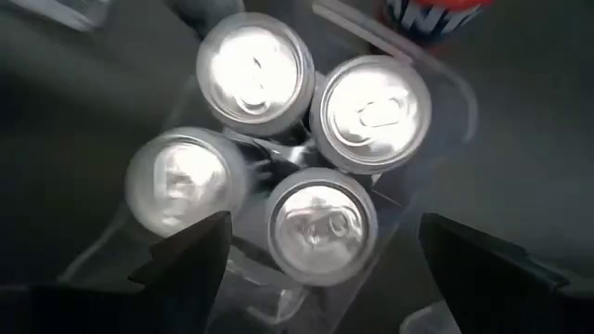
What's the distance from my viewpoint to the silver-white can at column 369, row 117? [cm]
~15.2 cm.

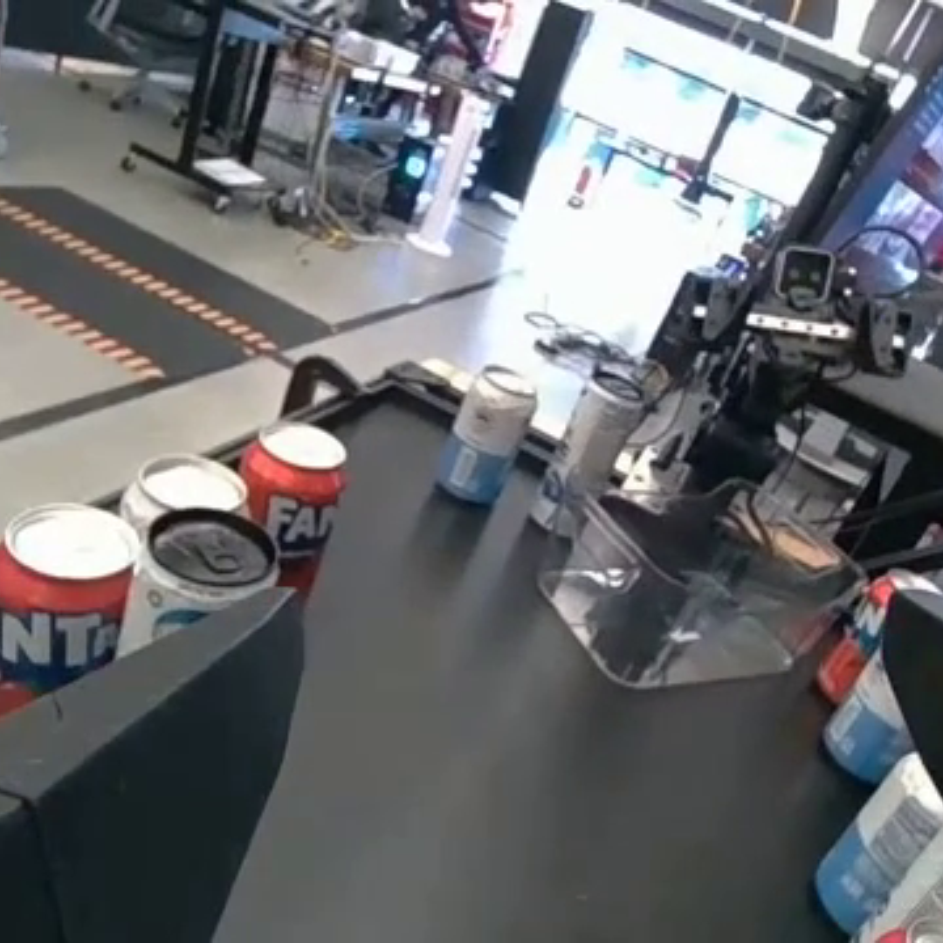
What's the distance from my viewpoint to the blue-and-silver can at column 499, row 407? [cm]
~77.6 cm.

